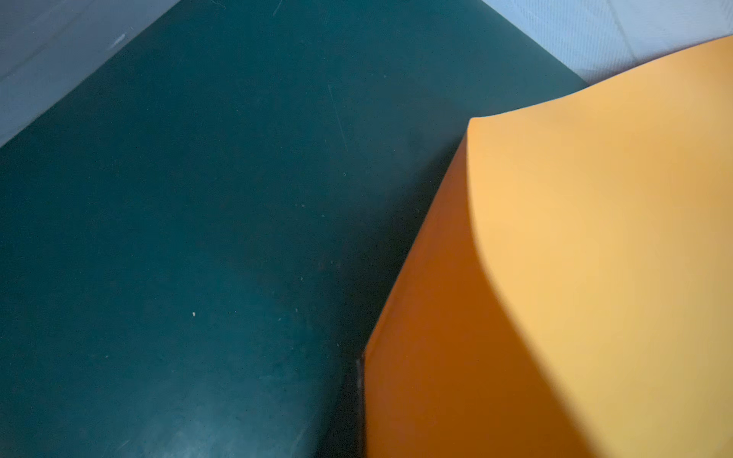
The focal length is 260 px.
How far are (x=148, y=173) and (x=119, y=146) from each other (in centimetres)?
2.5

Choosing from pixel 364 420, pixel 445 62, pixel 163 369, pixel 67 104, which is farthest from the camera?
pixel 445 62

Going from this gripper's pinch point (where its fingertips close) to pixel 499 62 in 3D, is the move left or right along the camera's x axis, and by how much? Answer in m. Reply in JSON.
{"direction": "right", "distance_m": 0.126}

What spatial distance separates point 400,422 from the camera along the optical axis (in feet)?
0.405

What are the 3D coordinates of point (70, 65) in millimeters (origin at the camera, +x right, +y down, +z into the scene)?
(-192, -95, 167)

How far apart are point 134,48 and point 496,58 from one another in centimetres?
28.8

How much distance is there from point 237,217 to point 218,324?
6.1 cm

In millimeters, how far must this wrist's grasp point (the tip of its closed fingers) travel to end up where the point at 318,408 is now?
81

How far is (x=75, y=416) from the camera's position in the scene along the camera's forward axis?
5.15 inches

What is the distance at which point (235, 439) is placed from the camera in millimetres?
141

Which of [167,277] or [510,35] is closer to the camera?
[167,277]

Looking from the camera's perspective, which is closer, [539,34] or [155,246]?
[155,246]

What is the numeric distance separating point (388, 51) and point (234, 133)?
13.9cm

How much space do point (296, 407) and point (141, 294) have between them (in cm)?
10.8

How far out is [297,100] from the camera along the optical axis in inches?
7.49

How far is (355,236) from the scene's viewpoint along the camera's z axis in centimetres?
17.6

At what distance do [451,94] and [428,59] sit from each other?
0.035 m

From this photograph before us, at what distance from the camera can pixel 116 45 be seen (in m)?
0.176

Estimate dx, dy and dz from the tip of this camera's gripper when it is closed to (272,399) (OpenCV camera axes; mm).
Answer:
(-52, 45, 54)

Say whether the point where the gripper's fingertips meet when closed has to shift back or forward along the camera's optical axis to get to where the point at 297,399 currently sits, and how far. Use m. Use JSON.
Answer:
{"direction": "forward", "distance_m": 0.056}

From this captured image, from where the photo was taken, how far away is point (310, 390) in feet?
0.499

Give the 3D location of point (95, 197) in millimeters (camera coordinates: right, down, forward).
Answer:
(-160, -13, 153)

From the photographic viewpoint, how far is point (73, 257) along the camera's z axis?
14.5cm

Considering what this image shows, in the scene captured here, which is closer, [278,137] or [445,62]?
[278,137]

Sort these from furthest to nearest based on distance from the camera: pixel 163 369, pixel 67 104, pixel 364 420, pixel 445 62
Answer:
pixel 445 62 → pixel 67 104 → pixel 163 369 → pixel 364 420

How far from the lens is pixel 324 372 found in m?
0.155

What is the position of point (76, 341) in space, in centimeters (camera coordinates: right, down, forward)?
(-15.3, 6.0, 13.7)
